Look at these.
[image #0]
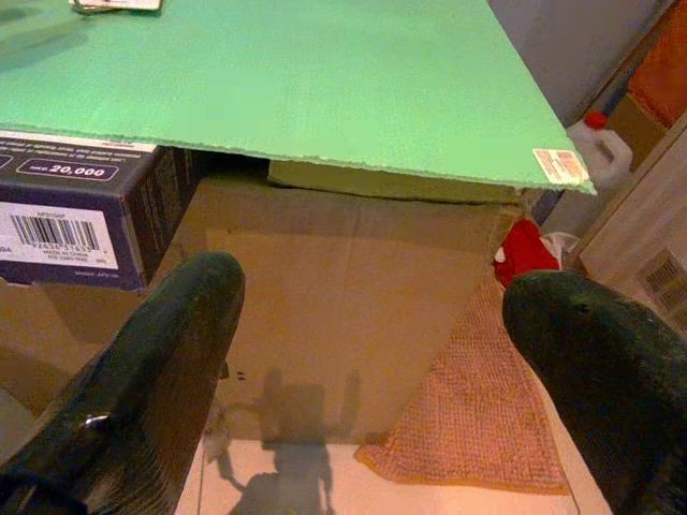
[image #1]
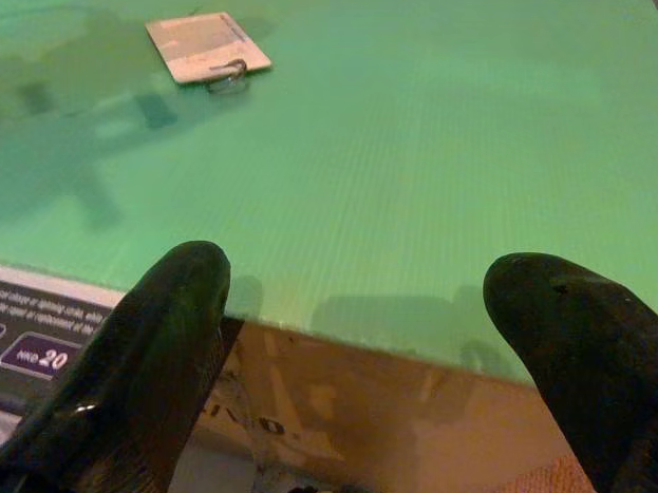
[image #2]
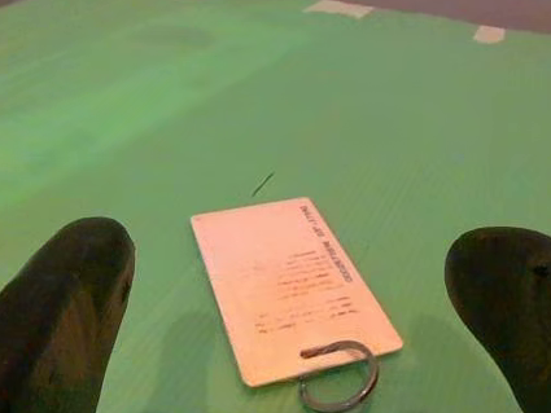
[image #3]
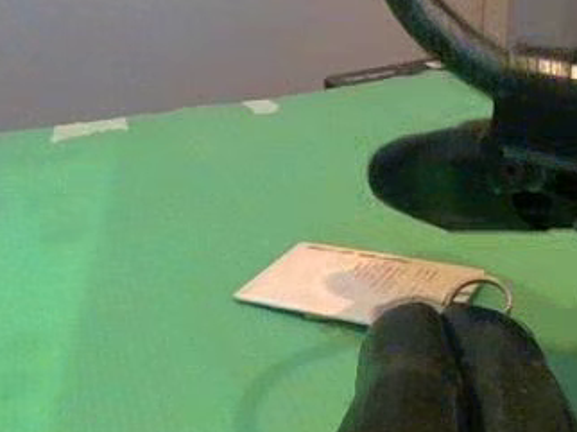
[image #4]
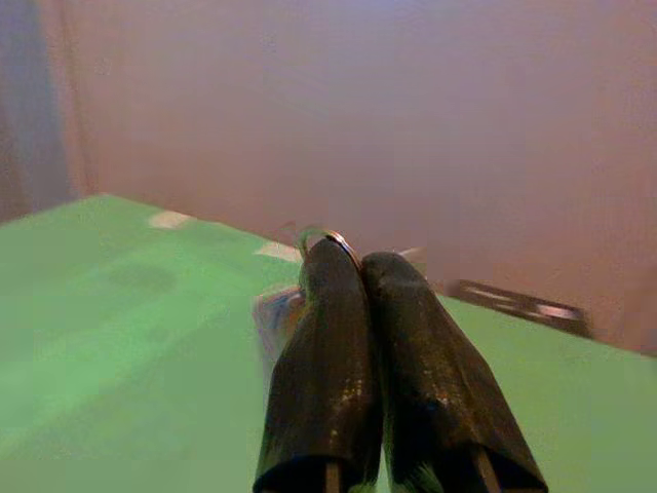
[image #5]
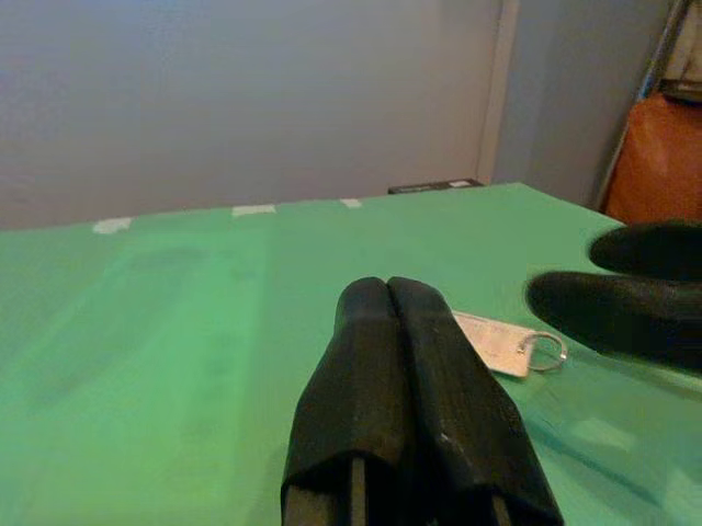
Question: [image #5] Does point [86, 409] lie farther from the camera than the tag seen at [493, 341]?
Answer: Nope.

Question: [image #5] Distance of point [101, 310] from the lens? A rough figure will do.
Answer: Around 30 cm.

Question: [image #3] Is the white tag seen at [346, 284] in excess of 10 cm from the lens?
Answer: Yep.

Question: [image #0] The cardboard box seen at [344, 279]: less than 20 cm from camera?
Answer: Nope.

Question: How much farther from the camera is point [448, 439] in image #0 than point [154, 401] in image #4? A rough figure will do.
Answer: 40 cm.

